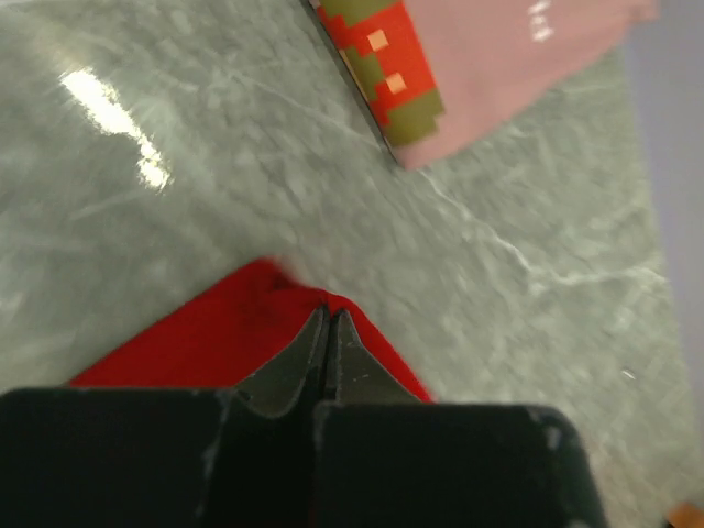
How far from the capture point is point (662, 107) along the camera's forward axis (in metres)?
0.329

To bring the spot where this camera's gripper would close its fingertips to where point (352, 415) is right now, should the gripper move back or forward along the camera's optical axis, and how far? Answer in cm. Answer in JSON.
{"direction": "back", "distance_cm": 11.6}

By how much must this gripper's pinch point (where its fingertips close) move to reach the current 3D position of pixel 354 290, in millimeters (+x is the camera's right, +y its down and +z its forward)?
(8, -4, 100)

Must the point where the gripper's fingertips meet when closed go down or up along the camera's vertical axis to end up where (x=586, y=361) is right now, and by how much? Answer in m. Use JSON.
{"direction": "down", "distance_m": 0.068}

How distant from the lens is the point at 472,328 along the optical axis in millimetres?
304

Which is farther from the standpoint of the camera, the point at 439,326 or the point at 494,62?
the point at 439,326

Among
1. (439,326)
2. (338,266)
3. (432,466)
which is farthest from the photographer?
(439,326)

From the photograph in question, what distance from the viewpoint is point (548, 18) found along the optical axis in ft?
0.756

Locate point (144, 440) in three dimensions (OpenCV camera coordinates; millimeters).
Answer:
(-15, 13, 32)

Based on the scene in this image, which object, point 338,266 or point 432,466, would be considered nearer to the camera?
point 432,466

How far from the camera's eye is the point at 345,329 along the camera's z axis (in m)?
0.121

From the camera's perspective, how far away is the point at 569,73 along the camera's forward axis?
0.251m

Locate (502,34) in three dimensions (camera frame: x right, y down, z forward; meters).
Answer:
(0.078, -0.119, 0.219)

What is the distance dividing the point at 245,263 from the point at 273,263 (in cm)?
1.4

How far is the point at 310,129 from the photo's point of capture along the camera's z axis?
0.706 feet

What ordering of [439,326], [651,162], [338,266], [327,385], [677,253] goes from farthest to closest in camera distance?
1. [677,253]
2. [651,162]
3. [439,326]
4. [338,266]
5. [327,385]

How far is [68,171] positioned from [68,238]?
0.089ft

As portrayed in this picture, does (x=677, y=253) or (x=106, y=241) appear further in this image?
(x=677, y=253)

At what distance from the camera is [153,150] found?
0.601 feet

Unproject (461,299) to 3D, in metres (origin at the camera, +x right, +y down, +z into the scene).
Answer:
(0.075, 0.022, 0.293)

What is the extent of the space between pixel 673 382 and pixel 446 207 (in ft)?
1.377

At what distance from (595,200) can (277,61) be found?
0.275 meters

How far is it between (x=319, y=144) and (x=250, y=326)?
3.86 inches

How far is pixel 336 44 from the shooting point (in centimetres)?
20.5

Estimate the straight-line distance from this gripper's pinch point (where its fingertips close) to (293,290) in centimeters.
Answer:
7.9

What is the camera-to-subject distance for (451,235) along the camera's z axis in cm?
27.6

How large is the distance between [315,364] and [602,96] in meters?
0.335
